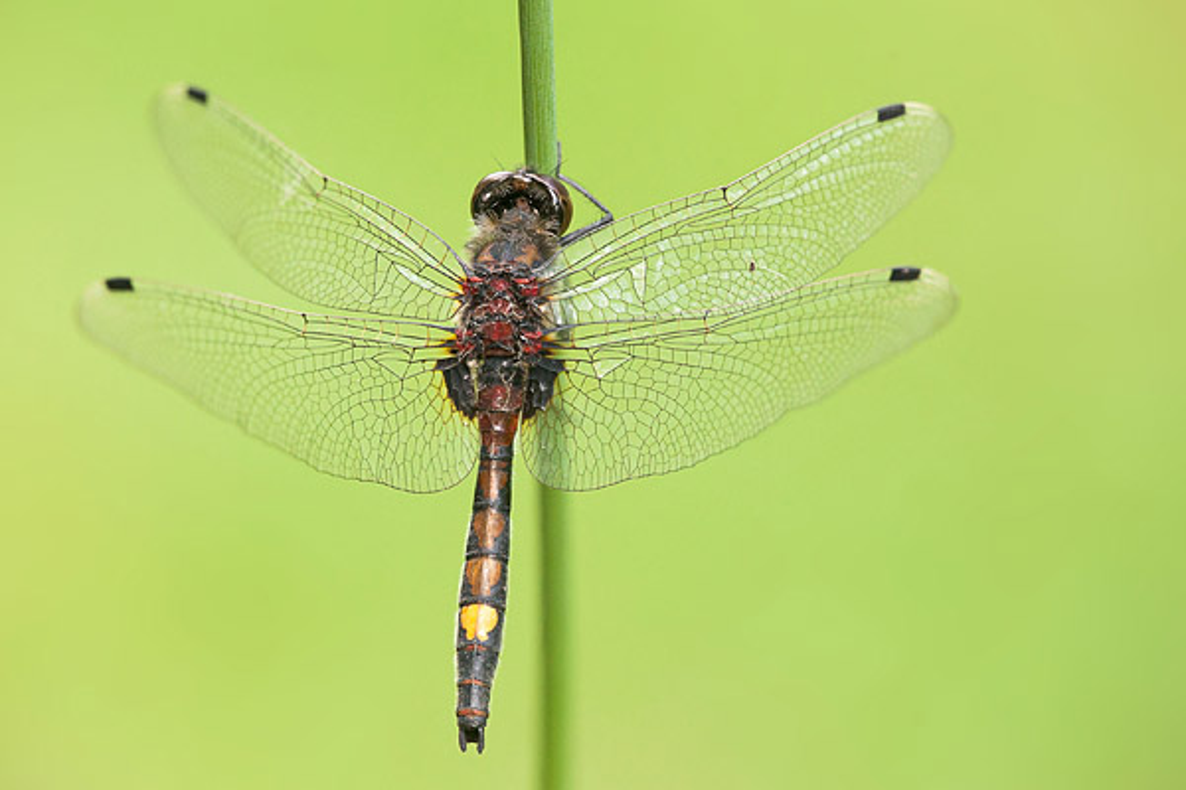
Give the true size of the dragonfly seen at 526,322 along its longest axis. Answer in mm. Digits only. 57
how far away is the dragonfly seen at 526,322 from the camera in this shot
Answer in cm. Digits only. 10.5
